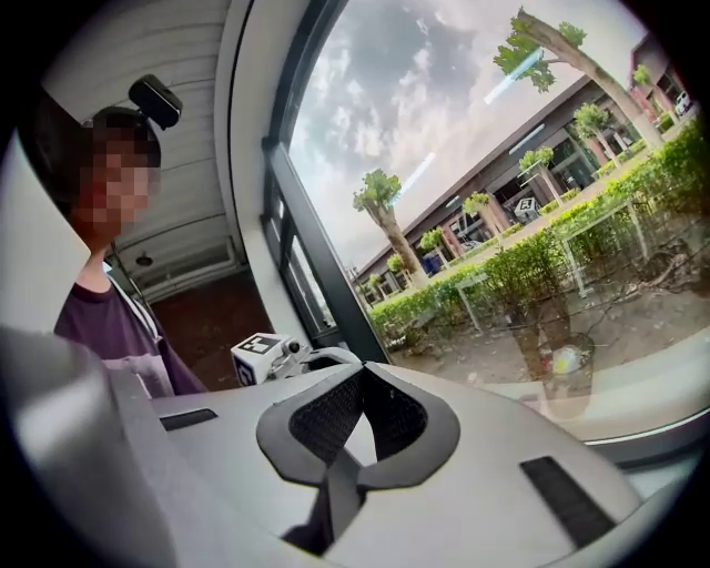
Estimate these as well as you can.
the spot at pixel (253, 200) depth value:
158 cm.
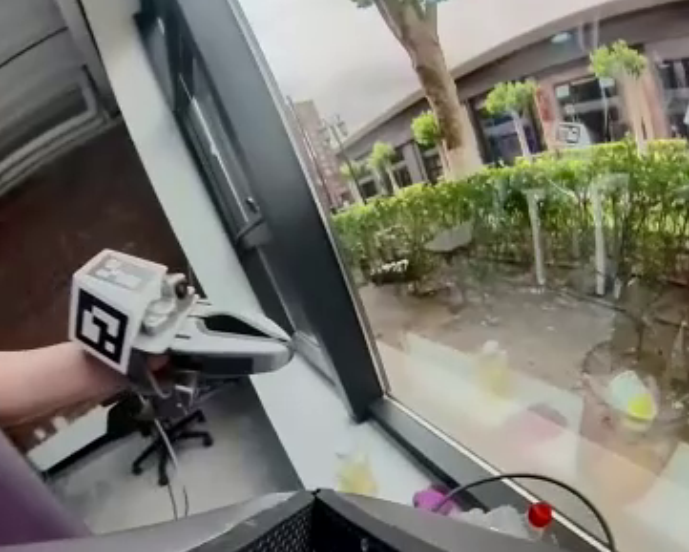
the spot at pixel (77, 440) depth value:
172 cm.
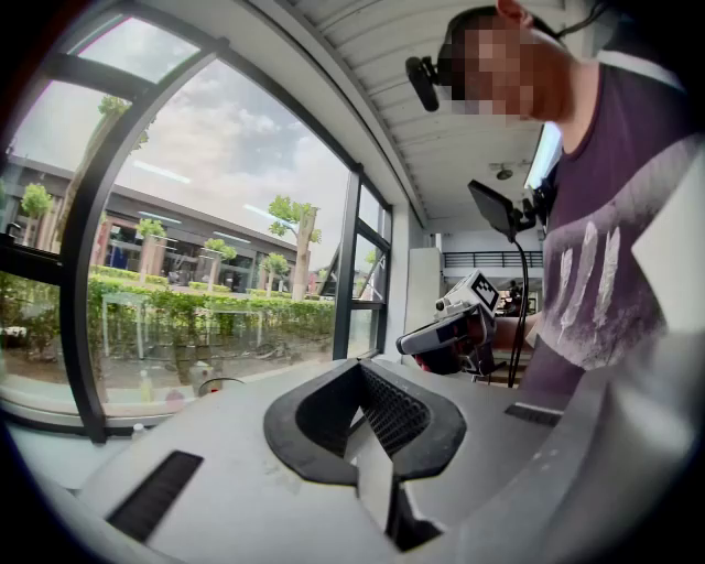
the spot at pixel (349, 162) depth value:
154 cm.
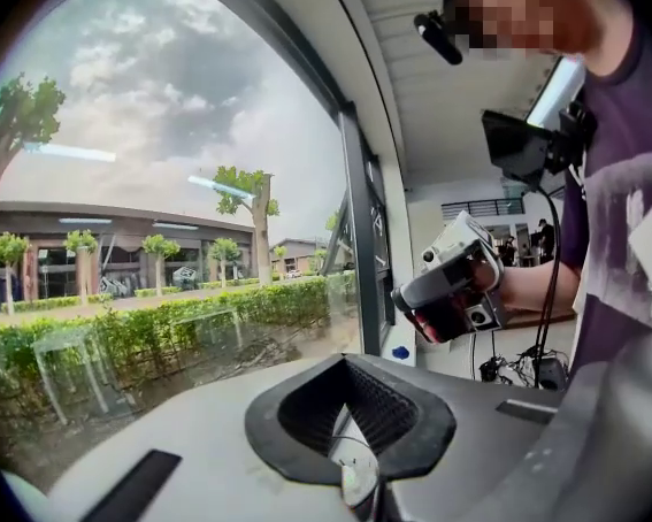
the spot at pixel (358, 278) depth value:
115 cm.
